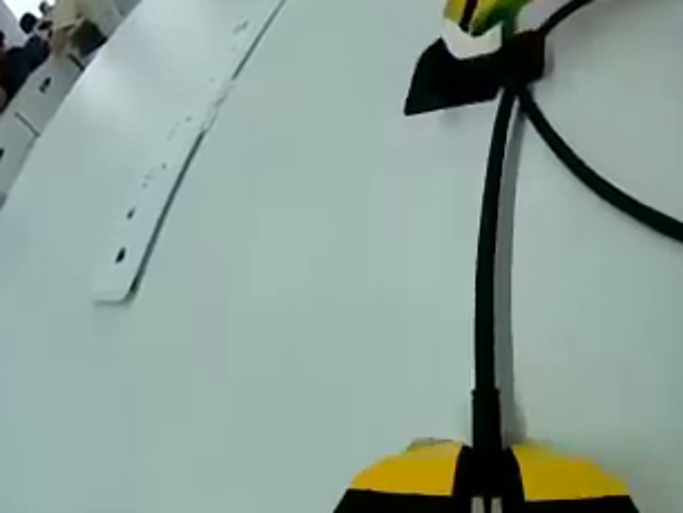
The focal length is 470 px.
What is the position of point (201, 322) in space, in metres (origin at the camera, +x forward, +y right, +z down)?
(0.218, -0.068, 0.031)

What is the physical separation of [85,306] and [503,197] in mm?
281

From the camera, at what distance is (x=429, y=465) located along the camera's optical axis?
0.09 m

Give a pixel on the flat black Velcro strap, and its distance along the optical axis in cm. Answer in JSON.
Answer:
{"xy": [460, 79], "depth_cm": 20.3}

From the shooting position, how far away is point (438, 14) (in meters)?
0.25

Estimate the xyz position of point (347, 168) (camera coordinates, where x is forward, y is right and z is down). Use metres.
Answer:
(0.215, 0.002, -0.040)

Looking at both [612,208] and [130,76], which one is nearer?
[612,208]

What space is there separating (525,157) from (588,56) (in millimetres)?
64

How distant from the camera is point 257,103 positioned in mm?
294

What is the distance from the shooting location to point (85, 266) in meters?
0.32

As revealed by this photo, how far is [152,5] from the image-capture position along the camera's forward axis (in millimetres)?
756

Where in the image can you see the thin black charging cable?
(487, 250)

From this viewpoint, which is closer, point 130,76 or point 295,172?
point 295,172

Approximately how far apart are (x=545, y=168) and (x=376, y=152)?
0.262 feet

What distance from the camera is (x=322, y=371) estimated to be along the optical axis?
16.9cm

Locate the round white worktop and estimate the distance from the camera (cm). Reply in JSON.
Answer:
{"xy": [239, 340], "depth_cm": 19.9}

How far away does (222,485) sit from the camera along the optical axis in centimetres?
16.9

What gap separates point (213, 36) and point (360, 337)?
38.1 centimetres

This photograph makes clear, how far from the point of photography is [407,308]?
0.16m

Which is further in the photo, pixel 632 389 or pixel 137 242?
pixel 137 242
